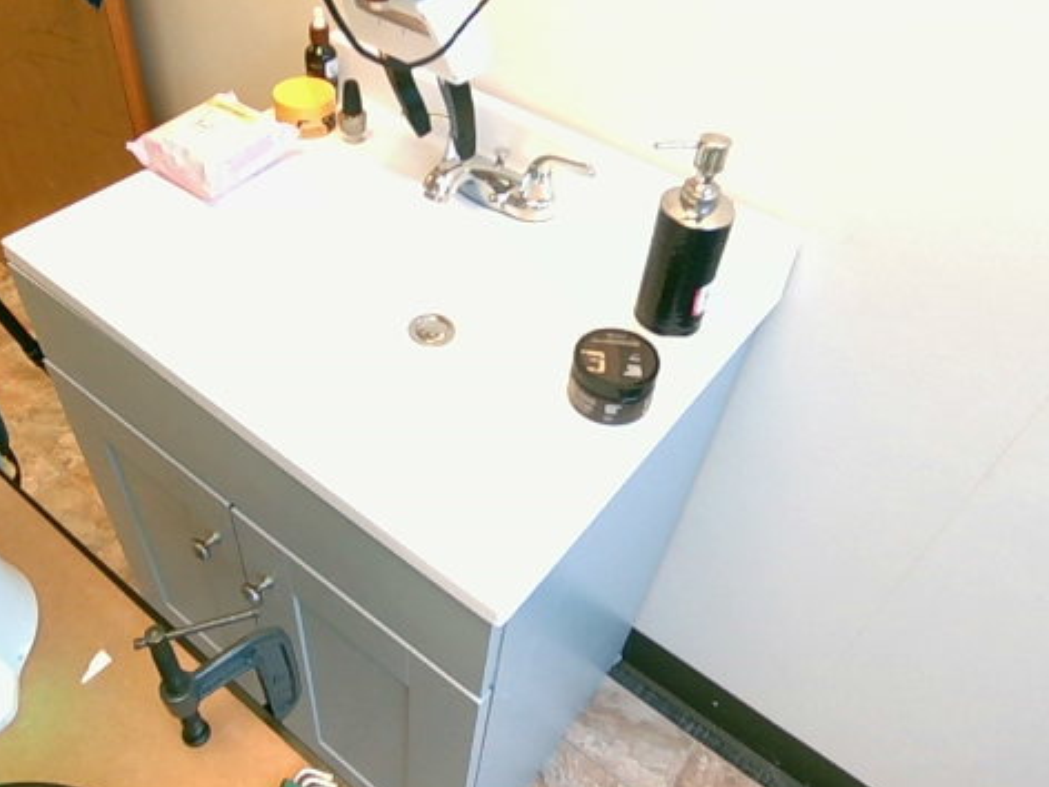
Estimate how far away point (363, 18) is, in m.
0.847
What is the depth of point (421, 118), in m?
0.896
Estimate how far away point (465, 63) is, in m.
0.737
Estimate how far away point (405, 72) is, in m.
0.865
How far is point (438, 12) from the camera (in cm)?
71.2
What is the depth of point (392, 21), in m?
0.793
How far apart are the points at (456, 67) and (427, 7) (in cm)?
5.3
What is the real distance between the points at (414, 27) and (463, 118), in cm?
9.2
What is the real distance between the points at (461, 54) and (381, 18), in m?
0.124
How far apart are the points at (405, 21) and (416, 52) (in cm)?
2.8
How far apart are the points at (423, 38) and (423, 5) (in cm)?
4.9
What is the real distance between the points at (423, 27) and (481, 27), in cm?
5.4
